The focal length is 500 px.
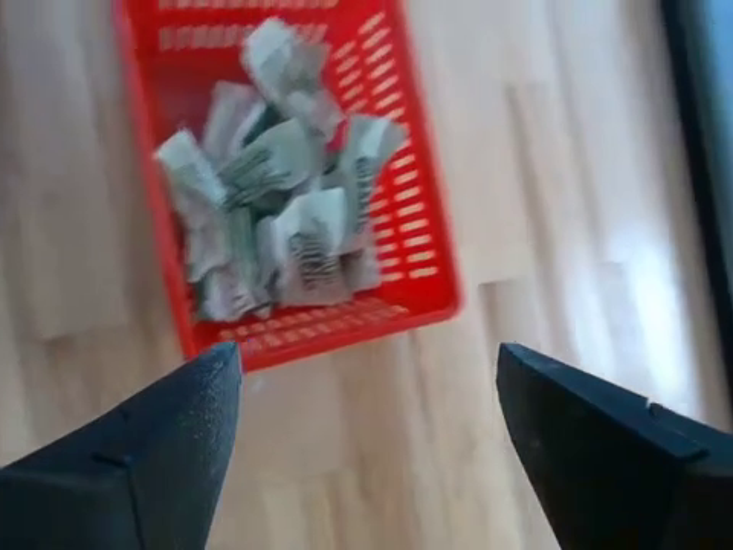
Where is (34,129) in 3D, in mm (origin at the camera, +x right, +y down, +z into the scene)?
(-138, -61, 194)

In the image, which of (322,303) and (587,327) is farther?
(587,327)

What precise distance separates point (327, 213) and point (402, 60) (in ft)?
0.23

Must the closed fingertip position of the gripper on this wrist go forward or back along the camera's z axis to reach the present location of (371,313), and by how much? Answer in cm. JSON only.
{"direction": "forward", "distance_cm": 10.3}

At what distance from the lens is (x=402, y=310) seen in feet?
0.70

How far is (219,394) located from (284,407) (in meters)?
0.15

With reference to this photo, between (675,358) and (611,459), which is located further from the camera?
(675,358)

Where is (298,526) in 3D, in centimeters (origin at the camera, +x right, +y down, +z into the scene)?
(-3.2, 11.8, 22.9)

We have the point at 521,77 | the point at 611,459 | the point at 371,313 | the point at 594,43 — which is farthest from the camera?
the point at 594,43

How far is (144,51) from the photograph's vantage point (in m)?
0.20

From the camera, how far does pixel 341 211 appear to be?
0.20 m

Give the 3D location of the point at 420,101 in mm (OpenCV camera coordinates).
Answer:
(22, -71, 205)

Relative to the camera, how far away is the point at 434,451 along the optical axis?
261mm

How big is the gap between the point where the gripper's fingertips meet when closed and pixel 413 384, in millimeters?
155

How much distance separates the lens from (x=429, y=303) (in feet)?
0.71

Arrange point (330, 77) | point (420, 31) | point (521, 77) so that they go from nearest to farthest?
point (330, 77) → point (420, 31) → point (521, 77)

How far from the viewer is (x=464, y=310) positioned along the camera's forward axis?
27.4 cm

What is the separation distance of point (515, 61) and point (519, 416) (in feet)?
0.85

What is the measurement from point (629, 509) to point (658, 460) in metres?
0.01

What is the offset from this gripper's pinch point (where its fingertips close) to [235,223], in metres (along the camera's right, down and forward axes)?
(-0.056, -0.040, 0.092)

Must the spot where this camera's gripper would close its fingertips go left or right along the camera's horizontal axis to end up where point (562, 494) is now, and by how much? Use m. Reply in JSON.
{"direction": "right", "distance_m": 0.031}

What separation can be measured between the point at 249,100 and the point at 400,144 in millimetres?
69

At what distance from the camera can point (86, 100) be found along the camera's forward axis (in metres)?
0.20

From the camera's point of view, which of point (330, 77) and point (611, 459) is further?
point (330, 77)

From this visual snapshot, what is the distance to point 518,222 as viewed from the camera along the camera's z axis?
0.29 m

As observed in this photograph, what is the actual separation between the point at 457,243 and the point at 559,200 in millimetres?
78

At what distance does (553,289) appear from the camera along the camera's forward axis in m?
0.30
